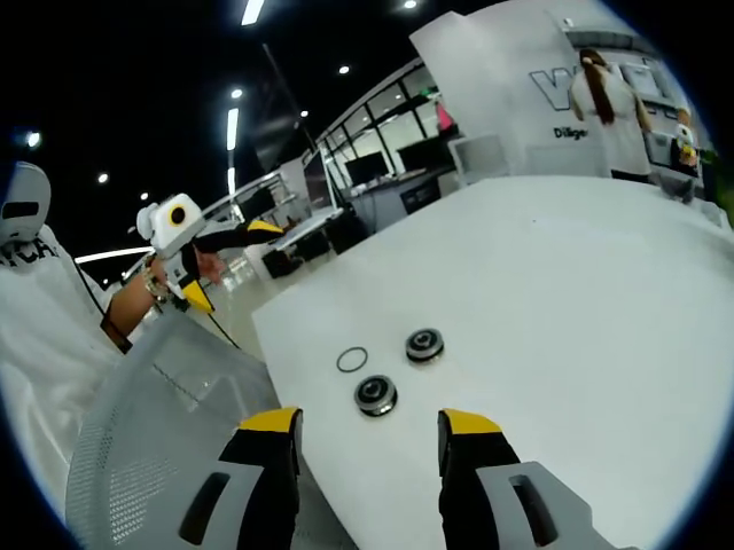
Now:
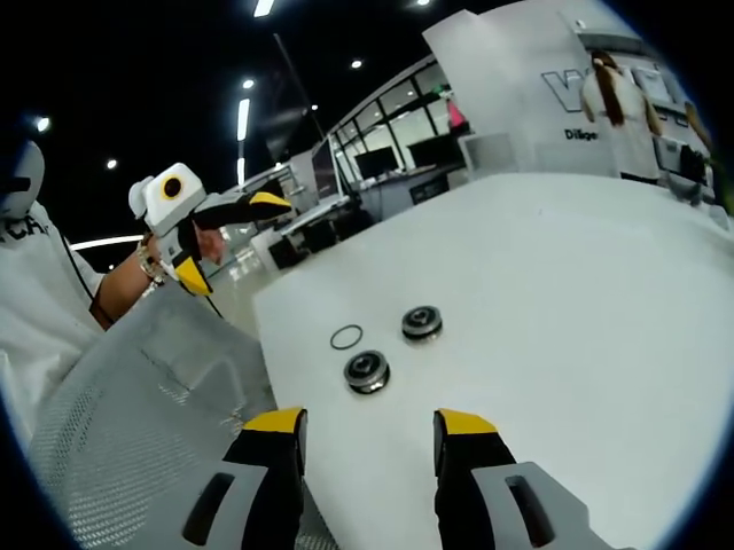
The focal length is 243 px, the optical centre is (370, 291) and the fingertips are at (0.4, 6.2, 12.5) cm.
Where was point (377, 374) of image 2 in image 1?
[386, 398]
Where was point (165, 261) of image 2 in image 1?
[172, 282]
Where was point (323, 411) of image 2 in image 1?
[333, 428]
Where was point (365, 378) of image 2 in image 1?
[375, 403]
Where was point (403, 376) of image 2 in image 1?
[409, 398]
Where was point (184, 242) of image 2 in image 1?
[187, 265]
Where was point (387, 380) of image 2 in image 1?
[395, 403]
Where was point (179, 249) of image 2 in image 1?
[184, 271]
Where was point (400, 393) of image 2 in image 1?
[408, 414]
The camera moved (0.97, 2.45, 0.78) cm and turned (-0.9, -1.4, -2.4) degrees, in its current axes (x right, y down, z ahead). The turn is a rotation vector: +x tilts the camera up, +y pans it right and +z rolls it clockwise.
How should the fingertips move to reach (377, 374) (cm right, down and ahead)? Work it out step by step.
In image 1: (386, 398)
Lens distortion: too large to triangulate
Estimated depth ~ 20.8 cm
Right of the camera ~ 0.7 cm
Down from the camera ~ 7.4 cm
Offset = (right, down, depth) - fingertips = (0.7, 7.4, 20.8) - (0.4, 6.2, 12.5) = (0.3, 1.2, 8.3) cm
Between the fingers? no
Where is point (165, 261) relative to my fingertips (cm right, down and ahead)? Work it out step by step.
In image 1: (172, 282)
Lens distortion: too large to triangulate
Estimated depth ~ 18.4 cm
Right of the camera ~ -21.1 cm
Down from the camera ~ -3.1 cm
Offset = (right, down, depth) - fingertips = (-21.1, -3.1, 18.4) - (0.4, 6.2, 12.5) = (-21.5, -9.3, 5.9) cm
Between the fingers? no
